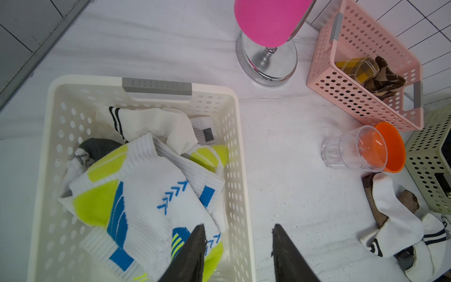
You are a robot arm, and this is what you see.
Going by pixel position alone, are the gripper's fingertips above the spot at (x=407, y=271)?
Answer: Yep.
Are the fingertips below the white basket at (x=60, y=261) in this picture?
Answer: Nope.
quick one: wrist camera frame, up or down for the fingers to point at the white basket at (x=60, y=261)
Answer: Down.
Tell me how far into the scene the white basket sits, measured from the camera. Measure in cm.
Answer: 16 centimeters.
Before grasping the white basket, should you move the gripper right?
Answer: Nope.
